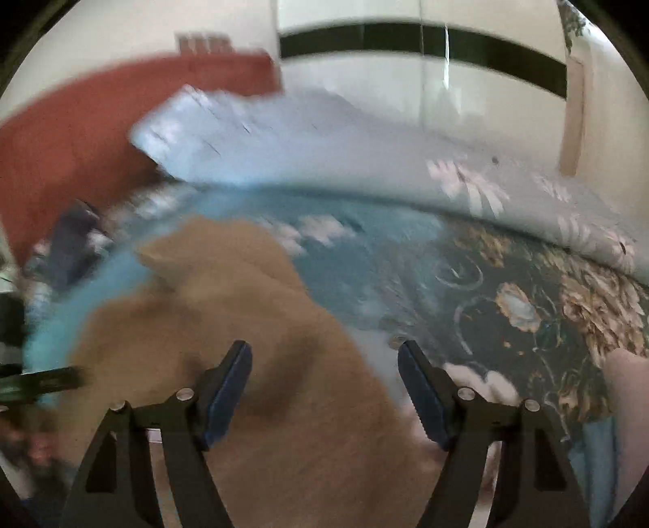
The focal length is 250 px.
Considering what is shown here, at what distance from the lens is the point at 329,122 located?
1.027 metres

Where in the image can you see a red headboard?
[81,134]

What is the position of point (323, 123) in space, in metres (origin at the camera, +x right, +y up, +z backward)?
(-0.003, 0.716, -1.005)

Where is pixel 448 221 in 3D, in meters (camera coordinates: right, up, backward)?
(0.221, 0.099, -0.400)

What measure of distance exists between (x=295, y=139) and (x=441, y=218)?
58.2cm

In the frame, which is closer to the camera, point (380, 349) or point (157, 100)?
point (380, 349)

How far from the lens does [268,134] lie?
833 mm

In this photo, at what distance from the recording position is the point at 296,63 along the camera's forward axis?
1379mm

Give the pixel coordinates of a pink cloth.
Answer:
(627, 390)

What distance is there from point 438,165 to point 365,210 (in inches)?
8.61

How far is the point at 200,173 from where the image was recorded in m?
0.644

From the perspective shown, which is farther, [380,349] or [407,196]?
[407,196]

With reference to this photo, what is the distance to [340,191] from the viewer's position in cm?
48.3

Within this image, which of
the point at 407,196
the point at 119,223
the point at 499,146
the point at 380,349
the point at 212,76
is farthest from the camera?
the point at 499,146

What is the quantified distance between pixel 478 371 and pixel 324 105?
1.378m

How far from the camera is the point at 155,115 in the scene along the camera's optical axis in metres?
0.656

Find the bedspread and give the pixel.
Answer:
(548, 292)

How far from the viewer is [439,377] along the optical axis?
0.085 m

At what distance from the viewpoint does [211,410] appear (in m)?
0.070

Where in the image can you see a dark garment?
(75, 239)

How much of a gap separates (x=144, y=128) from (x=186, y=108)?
0.603ft
